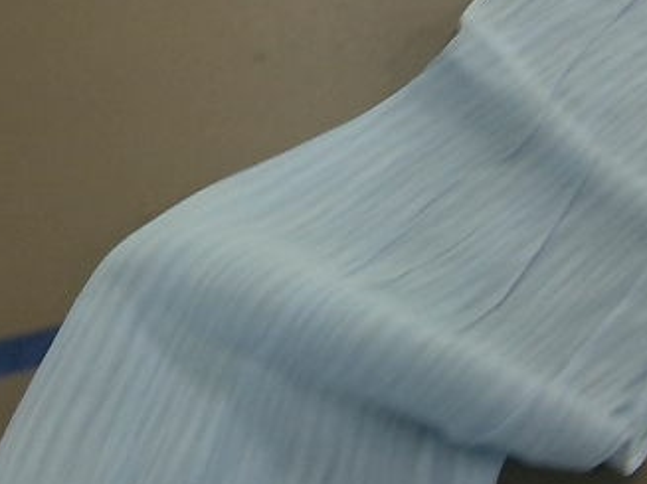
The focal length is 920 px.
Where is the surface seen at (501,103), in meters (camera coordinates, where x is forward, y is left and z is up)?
(0.319, -0.062, 0.048)

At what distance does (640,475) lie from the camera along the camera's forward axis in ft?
0.880

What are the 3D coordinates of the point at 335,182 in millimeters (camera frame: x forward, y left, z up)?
(286, -4, 19)

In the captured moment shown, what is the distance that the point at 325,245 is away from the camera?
0.274 metres

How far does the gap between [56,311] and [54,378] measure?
0.019m

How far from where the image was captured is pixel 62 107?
27.3cm

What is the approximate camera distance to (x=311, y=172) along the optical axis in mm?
286

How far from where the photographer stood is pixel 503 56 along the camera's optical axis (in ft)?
1.082

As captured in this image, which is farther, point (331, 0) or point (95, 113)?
point (331, 0)

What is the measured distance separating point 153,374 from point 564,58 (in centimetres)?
19.6

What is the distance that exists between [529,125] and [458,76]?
0.098 ft

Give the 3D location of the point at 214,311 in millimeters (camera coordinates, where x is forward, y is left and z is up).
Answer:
(253, 30, -19)

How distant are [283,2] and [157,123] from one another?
71mm

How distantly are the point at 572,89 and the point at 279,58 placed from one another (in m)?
0.109

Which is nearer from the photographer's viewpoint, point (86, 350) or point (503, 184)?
point (86, 350)

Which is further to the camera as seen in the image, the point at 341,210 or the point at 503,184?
the point at 503,184

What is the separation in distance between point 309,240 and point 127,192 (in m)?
0.055

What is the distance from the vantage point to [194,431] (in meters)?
0.236

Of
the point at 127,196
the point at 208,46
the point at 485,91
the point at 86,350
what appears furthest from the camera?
the point at 485,91

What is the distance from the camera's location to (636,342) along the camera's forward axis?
0.287 meters

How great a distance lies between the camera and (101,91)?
0.915 feet

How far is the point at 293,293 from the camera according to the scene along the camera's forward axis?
0.263m

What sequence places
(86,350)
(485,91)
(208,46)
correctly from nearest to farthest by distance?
(86,350) < (208,46) < (485,91)
